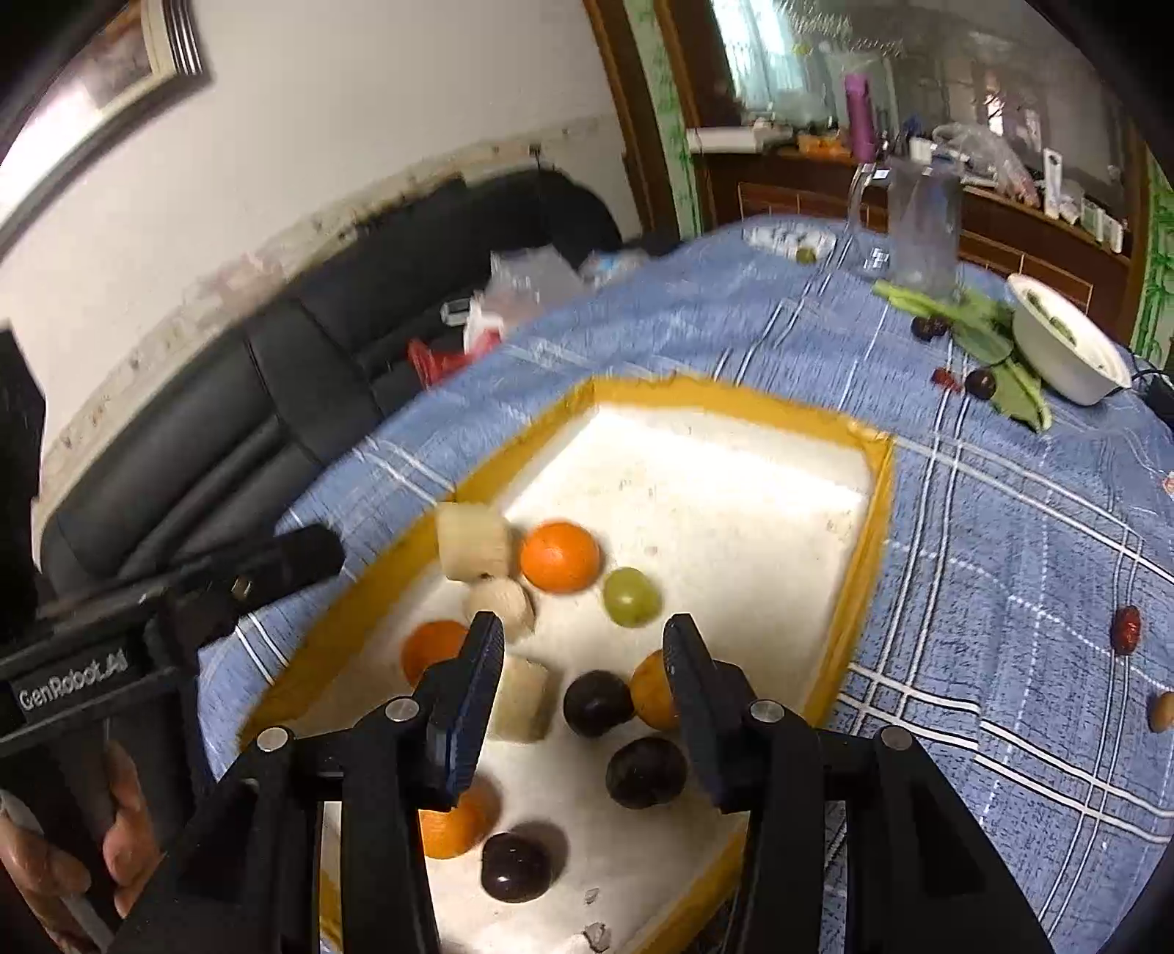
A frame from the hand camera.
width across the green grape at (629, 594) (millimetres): 22
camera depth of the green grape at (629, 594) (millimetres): 185
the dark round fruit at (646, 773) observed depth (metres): 0.13
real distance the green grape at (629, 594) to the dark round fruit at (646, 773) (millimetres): 75
